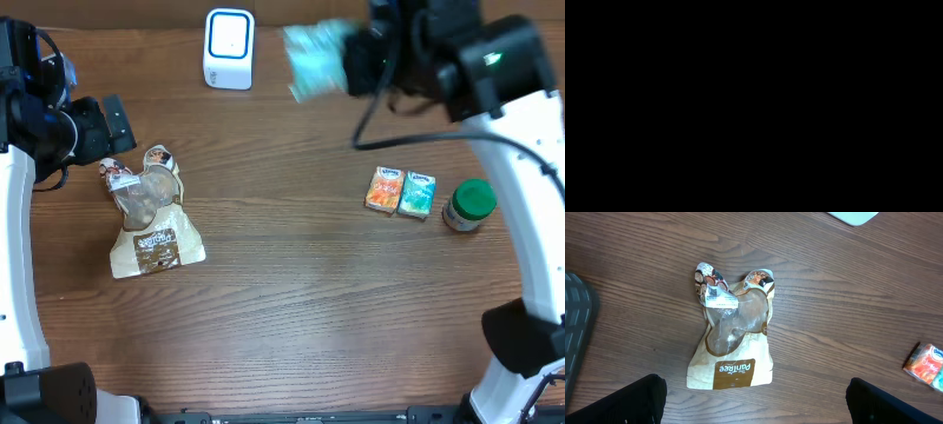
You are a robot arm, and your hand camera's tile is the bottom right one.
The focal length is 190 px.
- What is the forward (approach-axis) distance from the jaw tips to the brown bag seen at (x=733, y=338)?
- Looks like 195 mm.
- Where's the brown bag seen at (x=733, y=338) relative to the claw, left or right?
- Should be left.
